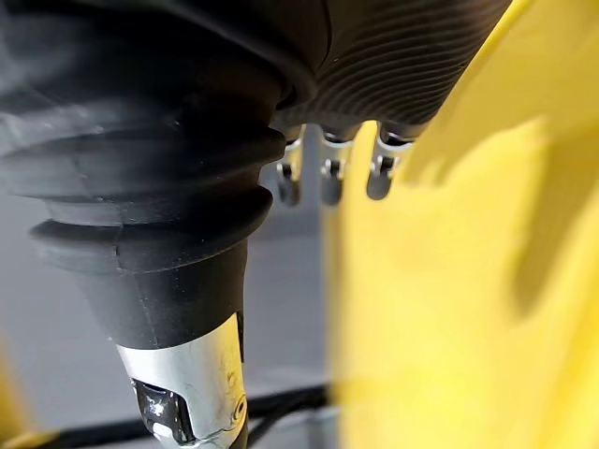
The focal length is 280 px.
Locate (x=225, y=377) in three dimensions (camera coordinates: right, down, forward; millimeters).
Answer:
(-23, 48, 96)

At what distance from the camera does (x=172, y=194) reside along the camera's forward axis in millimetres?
56

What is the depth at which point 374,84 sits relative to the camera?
0.075 m

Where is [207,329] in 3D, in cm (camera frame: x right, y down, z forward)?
(-2.5, 2.8, 8.3)

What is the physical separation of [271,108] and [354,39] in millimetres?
22

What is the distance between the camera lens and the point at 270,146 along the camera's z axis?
67 mm

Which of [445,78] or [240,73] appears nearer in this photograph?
[240,73]

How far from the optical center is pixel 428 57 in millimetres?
69

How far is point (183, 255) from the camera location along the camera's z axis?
0.062 meters

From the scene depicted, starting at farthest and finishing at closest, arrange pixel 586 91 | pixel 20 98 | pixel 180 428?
pixel 586 91 → pixel 180 428 → pixel 20 98

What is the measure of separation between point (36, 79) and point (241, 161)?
0.034m

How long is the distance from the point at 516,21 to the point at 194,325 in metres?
0.273

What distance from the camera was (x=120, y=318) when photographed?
73mm

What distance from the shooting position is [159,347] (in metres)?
0.079

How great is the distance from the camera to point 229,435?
0.352 ft

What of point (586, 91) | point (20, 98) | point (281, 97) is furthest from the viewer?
point (586, 91)

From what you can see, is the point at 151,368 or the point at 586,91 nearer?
the point at 151,368

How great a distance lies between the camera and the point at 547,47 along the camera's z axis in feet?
0.595

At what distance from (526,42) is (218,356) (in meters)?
0.260

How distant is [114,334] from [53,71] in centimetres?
6.6

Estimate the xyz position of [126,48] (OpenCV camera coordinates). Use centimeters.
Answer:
(-2.2, -2.5, 3.8)

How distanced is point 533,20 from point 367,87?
0.214 m

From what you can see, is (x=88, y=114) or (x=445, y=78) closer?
(x=88, y=114)
